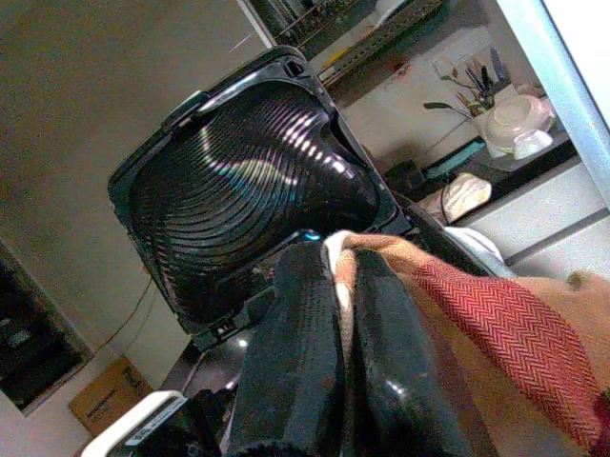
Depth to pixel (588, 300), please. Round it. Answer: about 10 centimetres
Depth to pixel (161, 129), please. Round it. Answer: about 75 centimetres
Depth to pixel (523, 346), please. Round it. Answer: about 8 centimetres
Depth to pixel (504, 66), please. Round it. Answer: about 118 centimetres
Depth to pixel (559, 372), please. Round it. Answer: about 8 centimetres
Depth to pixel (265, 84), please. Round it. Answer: about 67 centimetres
